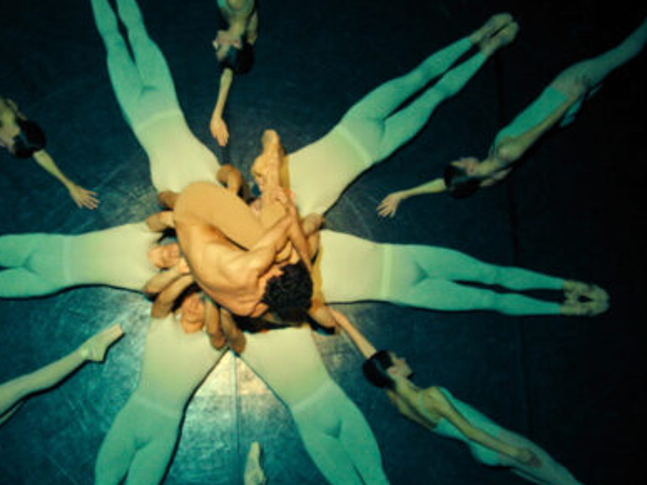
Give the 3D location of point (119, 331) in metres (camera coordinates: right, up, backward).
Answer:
(-1.09, -0.48, -2.92)

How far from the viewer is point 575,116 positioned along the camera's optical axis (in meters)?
3.68

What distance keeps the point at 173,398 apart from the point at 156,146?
4.30 ft

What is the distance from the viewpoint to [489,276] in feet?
10.5

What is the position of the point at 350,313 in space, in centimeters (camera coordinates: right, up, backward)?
(15, -41, -332)

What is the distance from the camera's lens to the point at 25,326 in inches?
118

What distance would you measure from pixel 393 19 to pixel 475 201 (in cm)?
119

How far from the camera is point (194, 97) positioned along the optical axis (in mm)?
3256

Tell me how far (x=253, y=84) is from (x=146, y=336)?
5.23 ft

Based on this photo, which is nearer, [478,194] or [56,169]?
[56,169]

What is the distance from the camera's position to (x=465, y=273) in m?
3.17

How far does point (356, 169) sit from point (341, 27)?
0.98 meters

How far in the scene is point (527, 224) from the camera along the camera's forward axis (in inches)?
140

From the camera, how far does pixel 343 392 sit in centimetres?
310

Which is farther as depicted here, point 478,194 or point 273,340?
point 478,194

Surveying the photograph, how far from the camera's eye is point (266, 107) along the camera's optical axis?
10.9 ft

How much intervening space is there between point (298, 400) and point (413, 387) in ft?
1.87

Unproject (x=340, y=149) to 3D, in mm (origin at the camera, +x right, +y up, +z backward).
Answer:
(82, 488, -3062)

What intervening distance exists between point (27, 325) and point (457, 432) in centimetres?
239

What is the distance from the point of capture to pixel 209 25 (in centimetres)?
332
